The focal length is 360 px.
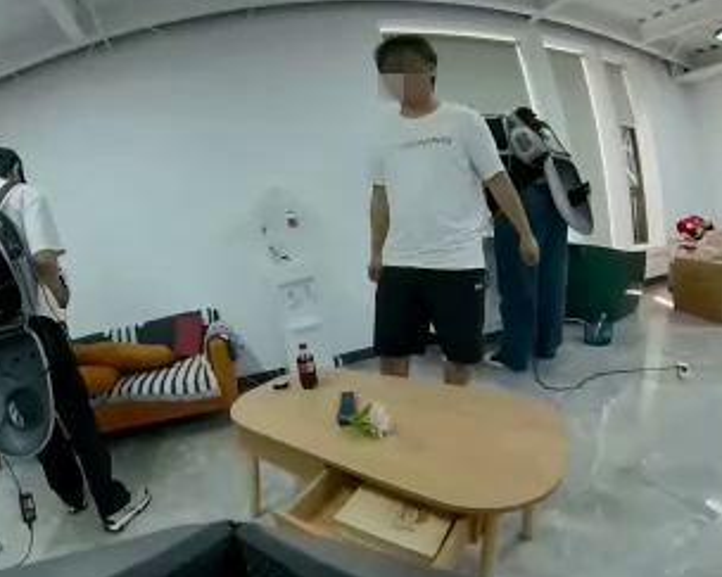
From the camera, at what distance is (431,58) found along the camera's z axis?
1.36 meters

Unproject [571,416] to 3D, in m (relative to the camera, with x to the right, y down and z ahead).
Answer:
(1.043, 0.565, 1.663)

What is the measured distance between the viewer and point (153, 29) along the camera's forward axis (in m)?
2.08

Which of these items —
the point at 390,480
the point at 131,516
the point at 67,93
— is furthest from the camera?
the point at 67,93

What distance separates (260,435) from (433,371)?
5.520 ft

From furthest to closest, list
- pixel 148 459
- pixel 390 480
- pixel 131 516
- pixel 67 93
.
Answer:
1. pixel 67 93
2. pixel 148 459
3. pixel 131 516
4. pixel 390 480

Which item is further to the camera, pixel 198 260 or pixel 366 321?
pixel 366 321

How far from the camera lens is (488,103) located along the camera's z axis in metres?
3.24

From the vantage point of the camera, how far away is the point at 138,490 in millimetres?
1241

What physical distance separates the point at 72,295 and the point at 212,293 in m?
1.02

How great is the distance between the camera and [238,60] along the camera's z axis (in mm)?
2329

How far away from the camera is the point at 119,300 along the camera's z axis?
2090 mm

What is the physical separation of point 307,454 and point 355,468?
0.15 meters

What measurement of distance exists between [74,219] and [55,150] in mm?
533

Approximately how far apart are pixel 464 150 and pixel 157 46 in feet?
7.38

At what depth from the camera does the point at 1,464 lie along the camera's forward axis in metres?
1.33

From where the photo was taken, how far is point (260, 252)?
8.050 ft

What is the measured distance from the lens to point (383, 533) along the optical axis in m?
0.62

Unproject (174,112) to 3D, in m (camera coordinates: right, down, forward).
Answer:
(-1.192, -1.274, 2.182)

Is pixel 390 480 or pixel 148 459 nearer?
pixel 390 480

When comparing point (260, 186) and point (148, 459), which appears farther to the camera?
point (260, 186)

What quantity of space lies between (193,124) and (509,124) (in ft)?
6.50

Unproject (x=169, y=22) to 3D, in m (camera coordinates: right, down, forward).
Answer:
(-1.176, -1.967, 2.073)
